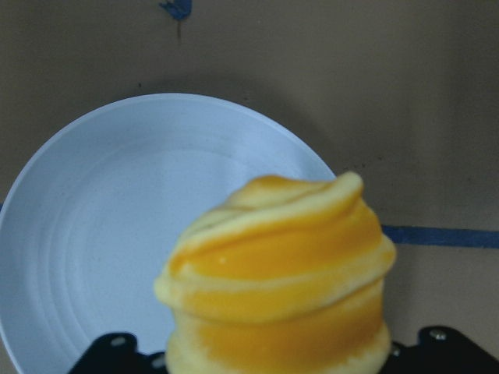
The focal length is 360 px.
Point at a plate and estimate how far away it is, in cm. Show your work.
Position in the image: (97, 208)
Opposite edges: (6, 346), (242, 106)
Apparent size = √((242 − 6)² + (346 − 106)²) = 337 px
Actual size ≈ 18.6 cm
Depth = focal length × actual size ÷ apparent size = 360 × 18.6 ÷ 337 = 19.9 cm
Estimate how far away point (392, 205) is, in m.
0.201
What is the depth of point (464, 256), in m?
0.201
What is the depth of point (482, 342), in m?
0.207
